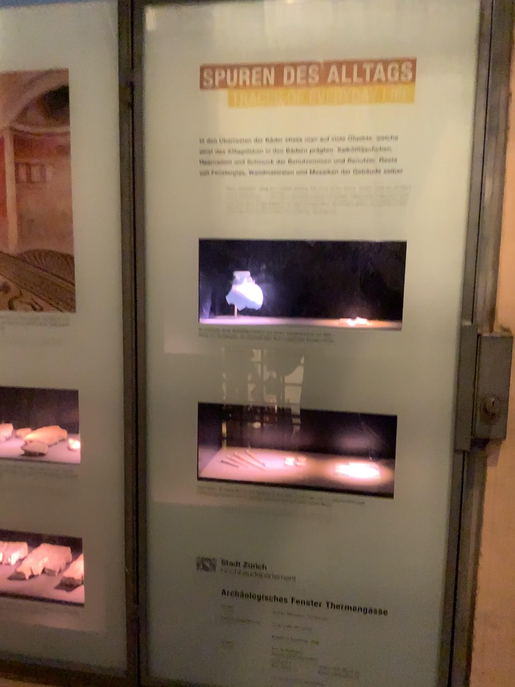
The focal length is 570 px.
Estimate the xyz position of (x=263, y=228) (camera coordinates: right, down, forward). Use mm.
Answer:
(11, -189, 1004)

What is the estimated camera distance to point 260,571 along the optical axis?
3.56 ft

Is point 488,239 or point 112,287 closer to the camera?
point 488,239

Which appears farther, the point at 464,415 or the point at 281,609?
the point at 281,609

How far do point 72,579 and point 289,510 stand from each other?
0.51 m

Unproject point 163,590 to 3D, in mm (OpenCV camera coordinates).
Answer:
(-182, 500, 1125)

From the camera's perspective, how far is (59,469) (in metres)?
1.15

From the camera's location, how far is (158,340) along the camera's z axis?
3.48 ft

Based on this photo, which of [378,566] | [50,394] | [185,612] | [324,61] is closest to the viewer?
[324,61]

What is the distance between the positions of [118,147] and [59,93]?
153 millimetres

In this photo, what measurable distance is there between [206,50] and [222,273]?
421 mm

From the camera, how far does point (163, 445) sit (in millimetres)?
1090

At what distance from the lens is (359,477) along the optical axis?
1.10 m

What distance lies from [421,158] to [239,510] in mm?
704

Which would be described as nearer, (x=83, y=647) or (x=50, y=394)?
(x=83, y=647)

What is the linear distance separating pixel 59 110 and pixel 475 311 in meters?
0.83

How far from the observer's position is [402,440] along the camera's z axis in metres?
1.01

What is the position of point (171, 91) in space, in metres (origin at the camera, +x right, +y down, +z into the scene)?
(-0.15, -0.43, 1.00)

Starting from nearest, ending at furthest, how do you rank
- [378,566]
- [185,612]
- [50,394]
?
1. [378,566]
2. [185,612]
3. [50,394]

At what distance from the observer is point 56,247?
1090 millimetres

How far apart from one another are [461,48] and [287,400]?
65 cm

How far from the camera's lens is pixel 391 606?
3.44 ft

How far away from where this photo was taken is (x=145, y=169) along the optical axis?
102cm
